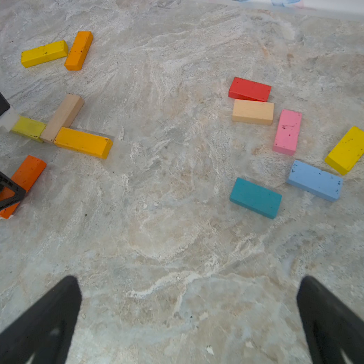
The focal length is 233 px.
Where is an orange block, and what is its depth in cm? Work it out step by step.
Location: (79, 51)
Edge pixels: (71, 71), (86, 31)
Apparent span = sqrt((86 - 71)^2 + (71 - 31)^2) = 43 px
Actual span ≈ 8.8 cm
Distance from the camera = focal length * actual span / apparent span = 233 * 8.8 / 43 = 47.7 cm
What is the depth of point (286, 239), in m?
0.288
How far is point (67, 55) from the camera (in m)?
0.473
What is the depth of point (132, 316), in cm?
27.3
